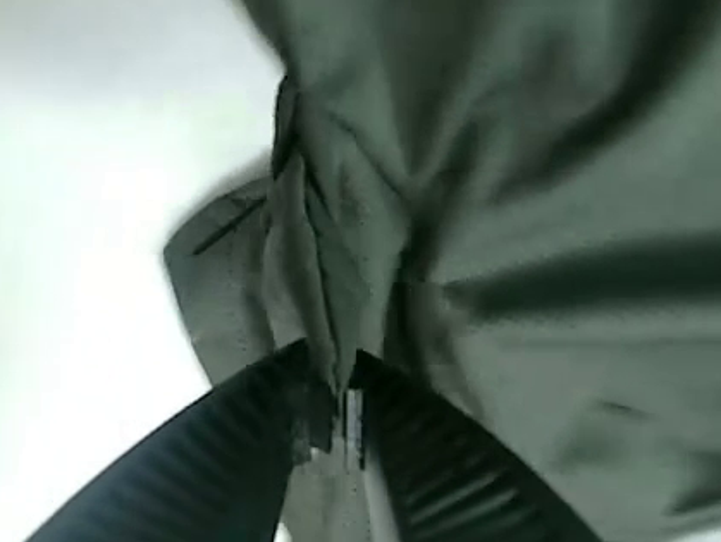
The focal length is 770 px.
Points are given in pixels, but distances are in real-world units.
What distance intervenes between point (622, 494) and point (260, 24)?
13.0 centimetres

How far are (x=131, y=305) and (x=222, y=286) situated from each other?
2.4 cm

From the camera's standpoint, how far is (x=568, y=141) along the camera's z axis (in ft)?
0.486

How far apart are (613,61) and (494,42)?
2.2 cm

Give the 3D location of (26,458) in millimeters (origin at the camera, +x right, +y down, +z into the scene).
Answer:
(-84, 47, 199)

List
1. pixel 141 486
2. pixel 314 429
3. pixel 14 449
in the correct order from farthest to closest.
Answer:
pixel 14 449 > pixel 314 429 > pixel 141 486

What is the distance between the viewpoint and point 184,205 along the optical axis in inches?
6.54

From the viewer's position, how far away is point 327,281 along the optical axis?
15.9 centimetres

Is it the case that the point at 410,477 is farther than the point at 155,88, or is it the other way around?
the point at 155,88

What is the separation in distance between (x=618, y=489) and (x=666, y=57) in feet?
0.319

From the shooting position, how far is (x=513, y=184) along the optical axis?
0.497 ft

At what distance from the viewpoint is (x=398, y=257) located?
16.2 cm

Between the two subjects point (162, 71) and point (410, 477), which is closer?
point (410, 477)

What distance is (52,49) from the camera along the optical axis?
152 millimetres

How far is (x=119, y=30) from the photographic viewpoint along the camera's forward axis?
0.491ft

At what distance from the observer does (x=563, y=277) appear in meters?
0.161

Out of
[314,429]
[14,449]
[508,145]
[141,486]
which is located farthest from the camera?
[14,449]

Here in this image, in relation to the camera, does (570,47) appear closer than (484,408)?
Yes

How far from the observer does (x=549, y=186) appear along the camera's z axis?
150mm

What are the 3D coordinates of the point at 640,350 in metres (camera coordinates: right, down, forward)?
(0.059, 0.017, 0.162)

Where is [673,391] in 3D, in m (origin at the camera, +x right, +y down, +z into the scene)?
(0.067, 0.026, 0.167)

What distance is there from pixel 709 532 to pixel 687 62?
115 mm

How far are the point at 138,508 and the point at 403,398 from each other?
44 millimetres
